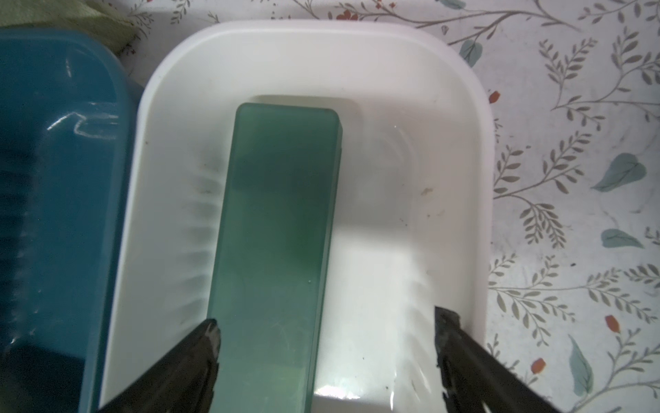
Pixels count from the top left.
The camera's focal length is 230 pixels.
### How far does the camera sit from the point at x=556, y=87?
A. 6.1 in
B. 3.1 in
A

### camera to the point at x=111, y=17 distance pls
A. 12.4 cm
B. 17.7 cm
B

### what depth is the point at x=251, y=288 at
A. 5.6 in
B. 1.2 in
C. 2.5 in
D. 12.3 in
A

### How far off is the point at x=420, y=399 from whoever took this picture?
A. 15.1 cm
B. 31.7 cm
A

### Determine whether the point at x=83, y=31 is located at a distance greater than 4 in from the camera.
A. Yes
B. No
A

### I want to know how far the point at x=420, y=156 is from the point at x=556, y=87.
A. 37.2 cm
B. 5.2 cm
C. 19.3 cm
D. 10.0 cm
D

